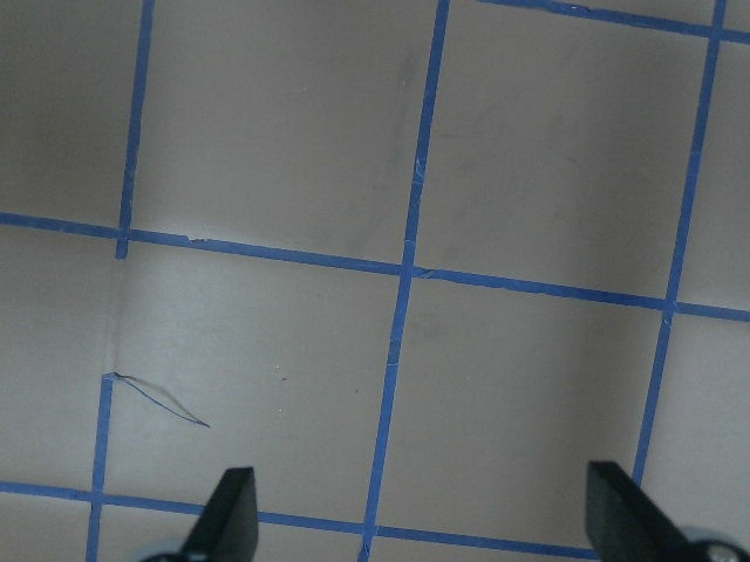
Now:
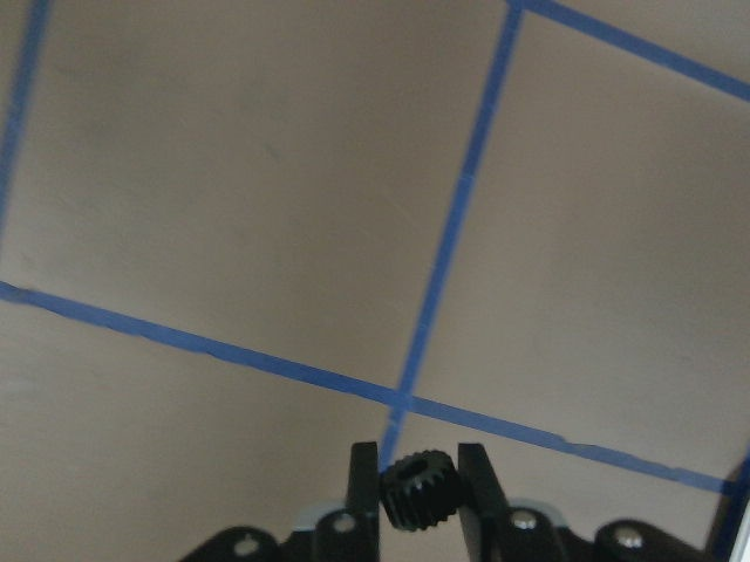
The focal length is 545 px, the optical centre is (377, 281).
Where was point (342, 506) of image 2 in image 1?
on the gripper
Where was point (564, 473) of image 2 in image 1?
out of view
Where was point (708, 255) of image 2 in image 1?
out of view
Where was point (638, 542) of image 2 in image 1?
on the gripper
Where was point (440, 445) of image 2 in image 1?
[697, 332]
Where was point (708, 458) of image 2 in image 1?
out of view
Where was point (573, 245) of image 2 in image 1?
out of view
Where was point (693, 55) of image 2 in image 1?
out of view
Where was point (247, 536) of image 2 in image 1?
on the gripper
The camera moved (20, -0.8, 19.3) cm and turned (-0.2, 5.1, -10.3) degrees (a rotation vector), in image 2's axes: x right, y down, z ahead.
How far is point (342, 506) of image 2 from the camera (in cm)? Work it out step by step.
Same point in image 1: it moves with the camera, so can't triangulate
Depth by eye: about 11.9 cm
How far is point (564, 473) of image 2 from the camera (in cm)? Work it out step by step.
Same point in image 1: out of view, so can't triangulate
Depth by eye: about 34.9 cm
